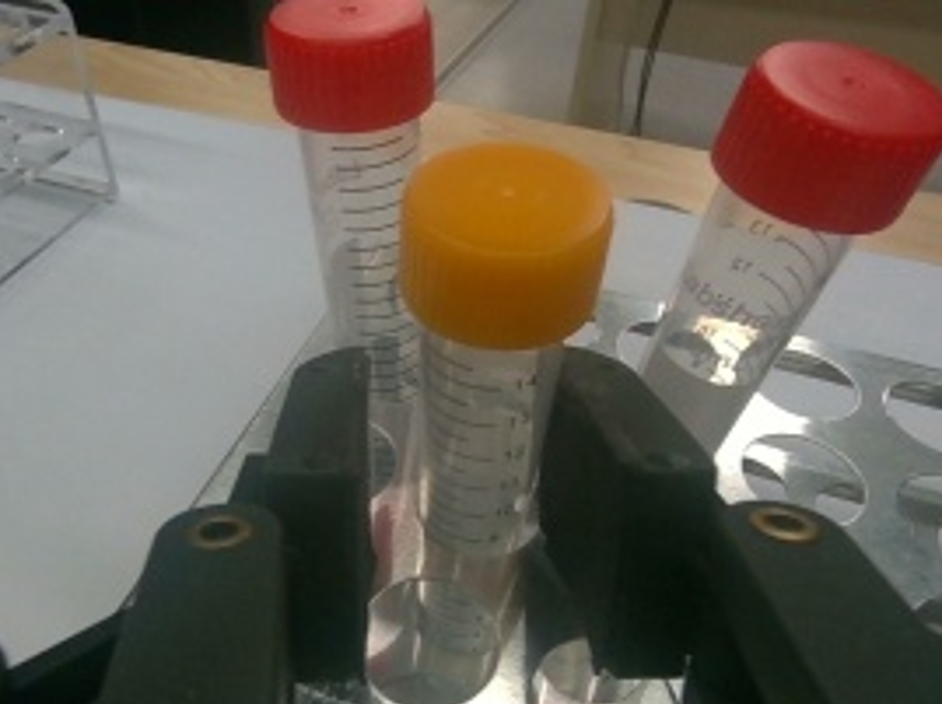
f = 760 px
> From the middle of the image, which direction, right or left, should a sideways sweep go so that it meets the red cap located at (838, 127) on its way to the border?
right
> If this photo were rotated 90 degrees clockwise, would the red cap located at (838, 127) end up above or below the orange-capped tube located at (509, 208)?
below
